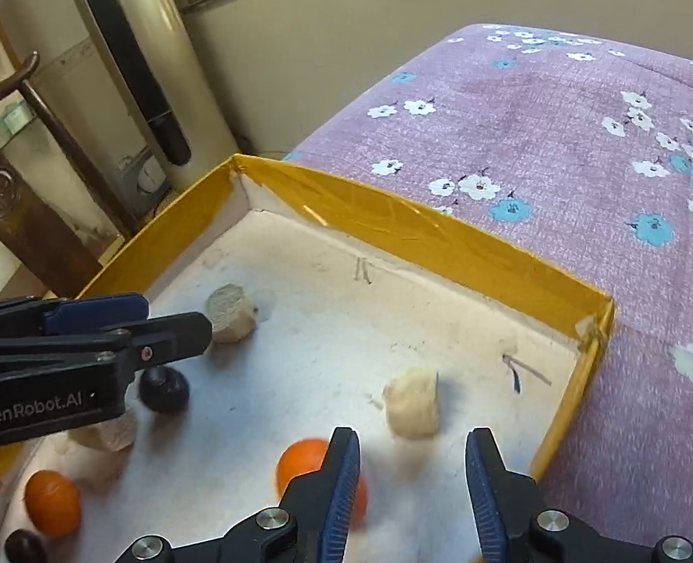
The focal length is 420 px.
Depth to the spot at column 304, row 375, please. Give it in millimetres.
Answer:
I'd estimate 185 mm.
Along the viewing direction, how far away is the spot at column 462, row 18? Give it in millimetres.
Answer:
Its depth is about 1005 mm.
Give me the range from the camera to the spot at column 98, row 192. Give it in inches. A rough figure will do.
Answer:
Estimated at 31 in.
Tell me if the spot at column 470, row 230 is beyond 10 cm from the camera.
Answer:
yep
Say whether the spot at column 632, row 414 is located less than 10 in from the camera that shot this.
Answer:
yep
